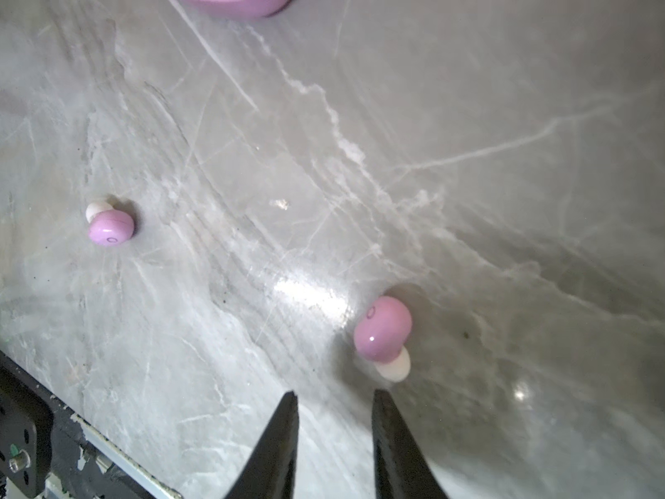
By how much does the camera's distance to point (97, 444) exceed its distance to point (234, 350)? Answer: 2.0 inches
Is point (334, 132) or is point (96, 207) the farther one from the camera? Answer: point (96, 207)
Can you tell if point (522, 334) is more than 1.4 inches away from the camera? Answer: yes
Let me know the depth of point (586, 201). Answer: 3.1 inches
